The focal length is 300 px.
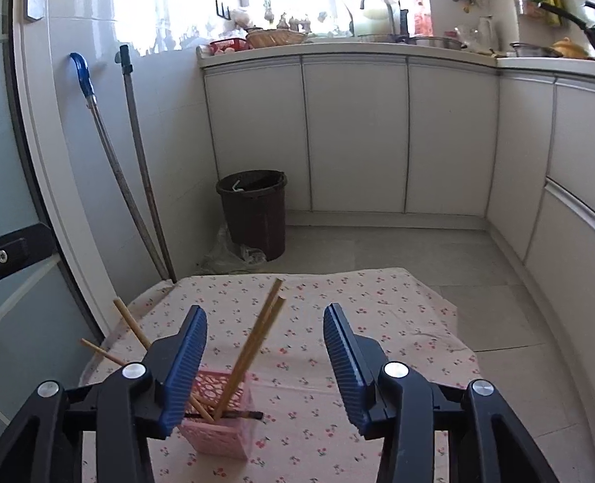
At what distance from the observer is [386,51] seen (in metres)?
0.914

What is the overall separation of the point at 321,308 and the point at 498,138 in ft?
3.495

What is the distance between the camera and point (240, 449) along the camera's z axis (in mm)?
271

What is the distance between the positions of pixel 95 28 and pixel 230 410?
809 millimetres

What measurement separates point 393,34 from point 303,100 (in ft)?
2.214

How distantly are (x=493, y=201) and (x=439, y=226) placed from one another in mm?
275

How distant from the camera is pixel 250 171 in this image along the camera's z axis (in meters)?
1.180

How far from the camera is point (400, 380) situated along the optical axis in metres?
0.073

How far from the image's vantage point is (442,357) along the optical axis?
1.337ft

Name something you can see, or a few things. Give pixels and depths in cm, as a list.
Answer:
- basket [216, 439]: 26.2 cm
- brown bin [254, 212]: 101.2 cm

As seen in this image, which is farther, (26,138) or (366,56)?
(366,56)

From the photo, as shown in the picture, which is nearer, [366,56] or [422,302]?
[422,302]

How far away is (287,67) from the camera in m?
1.001

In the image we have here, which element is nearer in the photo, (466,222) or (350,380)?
(350,380)

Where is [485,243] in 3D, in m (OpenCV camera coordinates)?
(0.830, 0.009, 1.150)

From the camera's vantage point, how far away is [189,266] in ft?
3.361

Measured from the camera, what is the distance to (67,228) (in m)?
0.379

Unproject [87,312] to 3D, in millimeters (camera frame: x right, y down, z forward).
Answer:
(-361, 126, 423)
